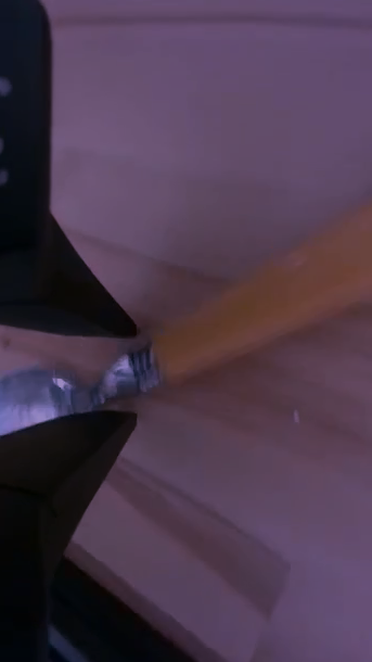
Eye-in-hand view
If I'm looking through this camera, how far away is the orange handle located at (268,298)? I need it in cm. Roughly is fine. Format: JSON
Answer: {"value_cm": 8}
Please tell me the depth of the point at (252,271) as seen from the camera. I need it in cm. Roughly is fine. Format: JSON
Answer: {"value_cm": 9}
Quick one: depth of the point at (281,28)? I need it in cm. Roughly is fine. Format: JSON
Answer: {"value_cm": 9}
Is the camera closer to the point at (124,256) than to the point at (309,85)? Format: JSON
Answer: {"value": false}
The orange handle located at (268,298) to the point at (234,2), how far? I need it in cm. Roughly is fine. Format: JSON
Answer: {"value_cm": 8}
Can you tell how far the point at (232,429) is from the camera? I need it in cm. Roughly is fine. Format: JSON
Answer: {"value_cm": 10}
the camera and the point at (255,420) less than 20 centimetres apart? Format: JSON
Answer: {"value": true}
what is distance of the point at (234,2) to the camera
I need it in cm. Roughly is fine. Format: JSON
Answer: {"value_cm": 9}
